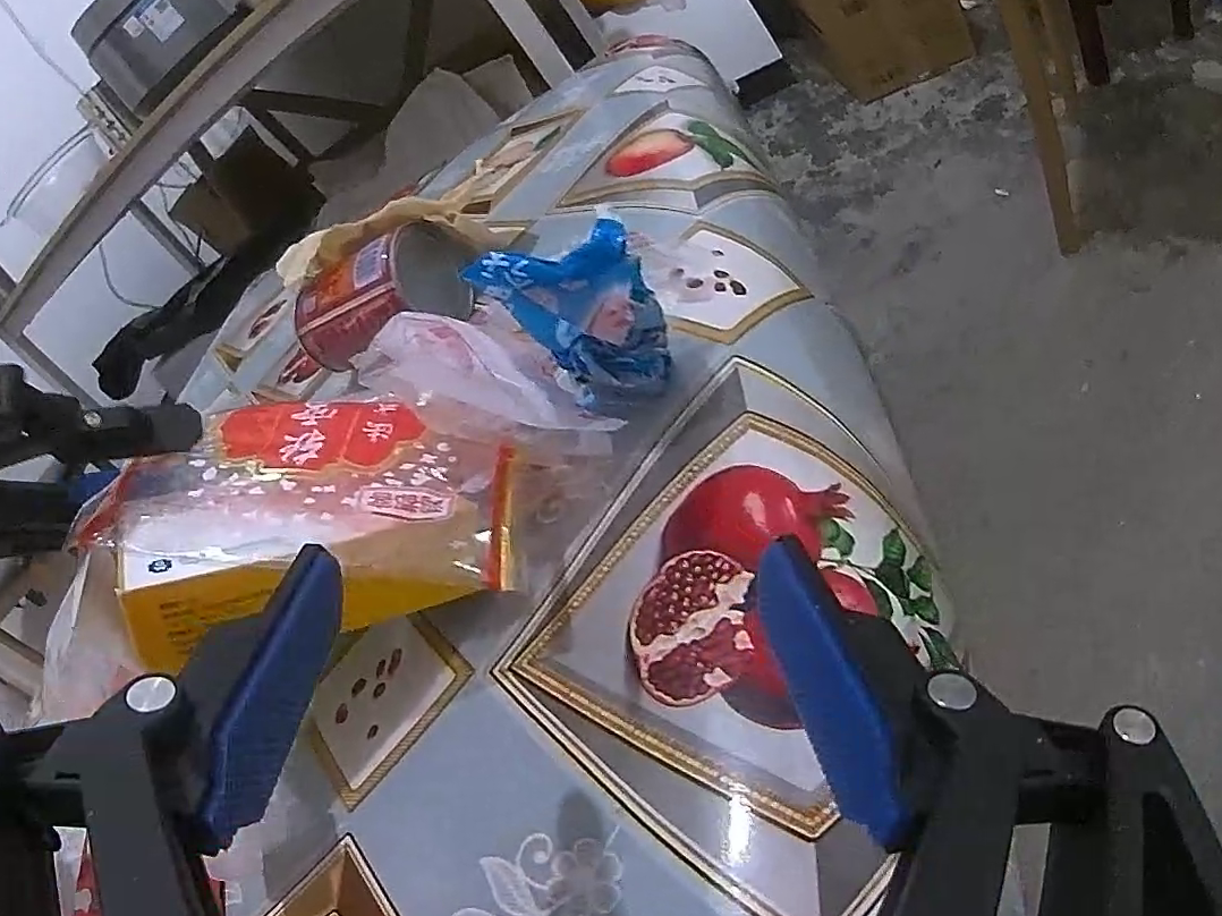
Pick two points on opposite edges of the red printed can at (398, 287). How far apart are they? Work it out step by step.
Physical size ≈ 11.3 cm
Opposite edges: (296, 331), (475, 254)
Size in pixels = √((475 − 296)² + (331 − 254)²) = 195 px
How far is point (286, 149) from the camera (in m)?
1.98
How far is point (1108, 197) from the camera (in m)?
0.69
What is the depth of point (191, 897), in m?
0.04
